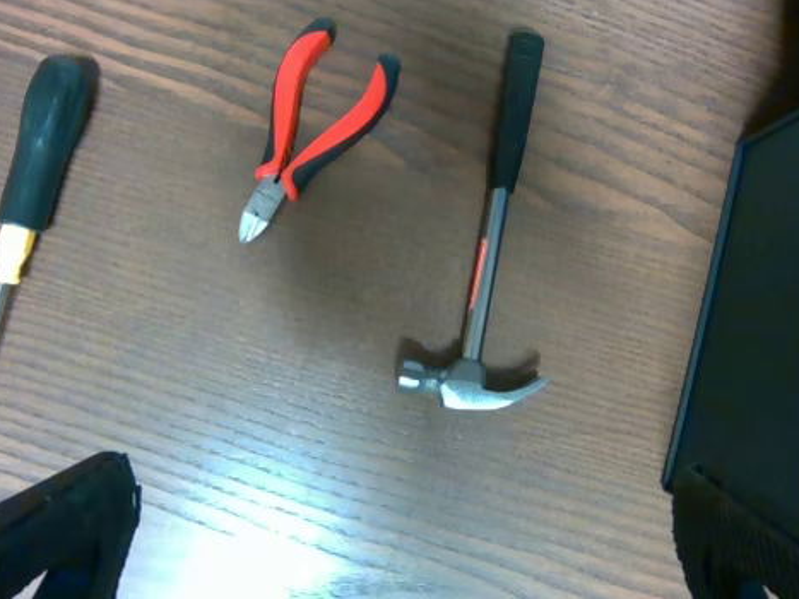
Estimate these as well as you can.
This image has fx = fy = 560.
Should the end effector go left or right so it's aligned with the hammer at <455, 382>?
right
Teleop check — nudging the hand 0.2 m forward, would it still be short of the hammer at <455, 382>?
No.
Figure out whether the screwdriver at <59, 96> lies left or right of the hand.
left
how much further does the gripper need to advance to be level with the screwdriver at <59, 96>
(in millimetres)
175
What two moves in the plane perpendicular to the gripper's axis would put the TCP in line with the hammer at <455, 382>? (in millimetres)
22 to the right; 72 down
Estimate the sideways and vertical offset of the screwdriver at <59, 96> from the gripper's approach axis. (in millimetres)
148 to the left; 43 up
